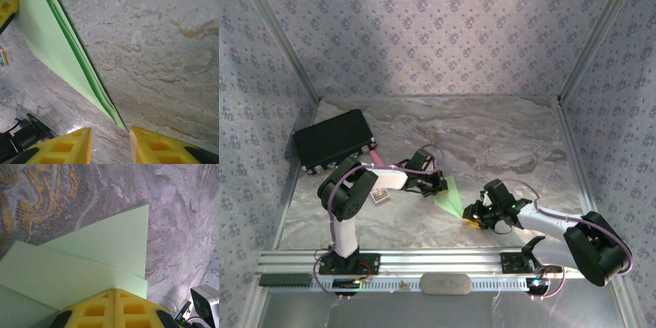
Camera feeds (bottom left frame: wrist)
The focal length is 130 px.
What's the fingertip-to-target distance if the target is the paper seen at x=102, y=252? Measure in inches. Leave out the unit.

1.5

